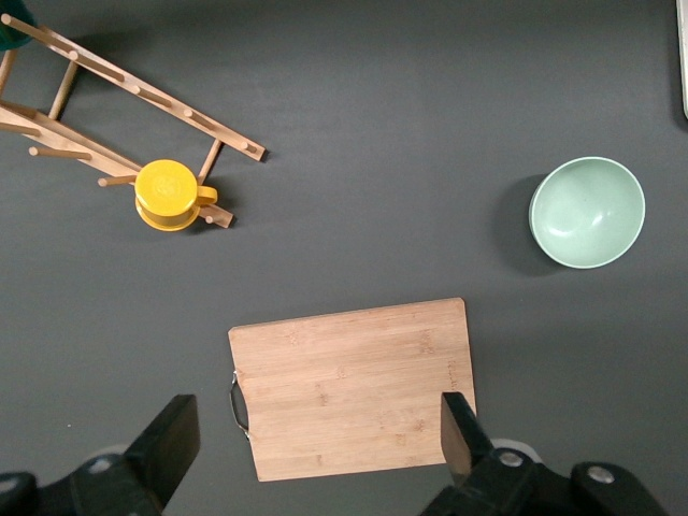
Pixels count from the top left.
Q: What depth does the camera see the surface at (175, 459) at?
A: 13.1 cm
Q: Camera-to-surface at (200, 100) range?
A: 55.6 cm
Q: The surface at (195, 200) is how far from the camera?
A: 47.7 cm
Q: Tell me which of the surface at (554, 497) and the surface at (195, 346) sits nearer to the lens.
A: the surface at (554, 497)
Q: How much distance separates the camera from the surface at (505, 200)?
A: 55.5 cm
